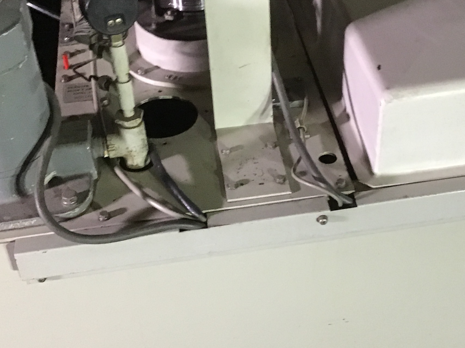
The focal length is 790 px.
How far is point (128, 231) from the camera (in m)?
0.838
